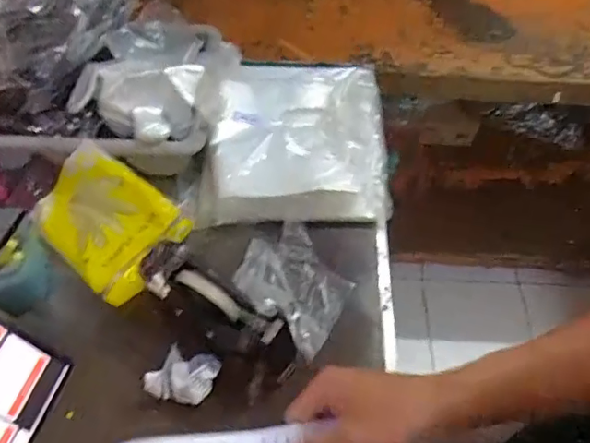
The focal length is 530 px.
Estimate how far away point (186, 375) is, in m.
0.608
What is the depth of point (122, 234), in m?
0.702
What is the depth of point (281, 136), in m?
0.807
